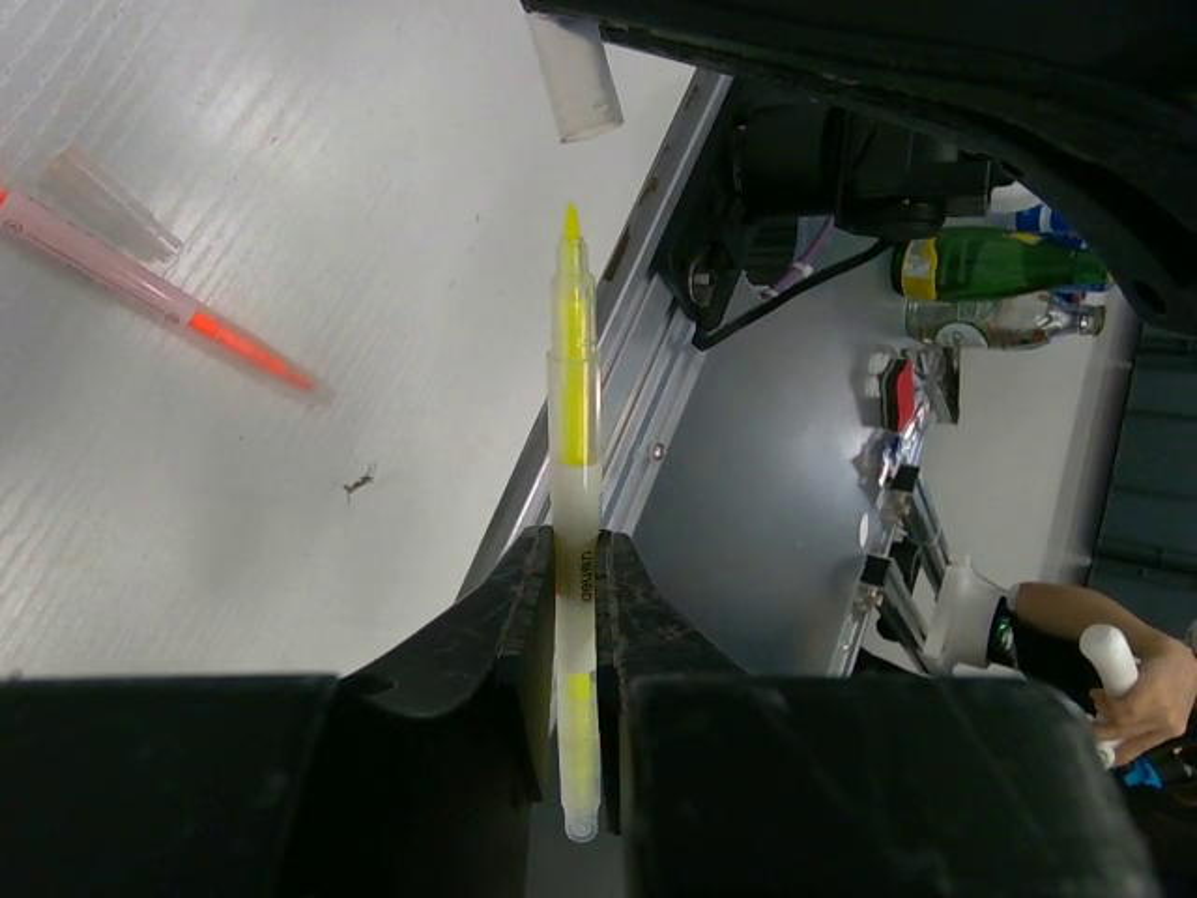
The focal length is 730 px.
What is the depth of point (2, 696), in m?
0.034
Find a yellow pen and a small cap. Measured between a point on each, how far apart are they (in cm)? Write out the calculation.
Yellow pen: pixel (575, 459), depth ≈ 13.4 cm
Small cap: pixel (81, 188), depth ≈ 18.6 cm
Offset in the image plane ≈ 14.7 cm
Depth offset = 18.6 − 13.4 = 5.2 cm
Total distance = √(offset in the image plane² + depth offset²) = √(14.7² + 5.2²) = 15.6 cm
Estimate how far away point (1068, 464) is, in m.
2.053
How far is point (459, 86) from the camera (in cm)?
27.4
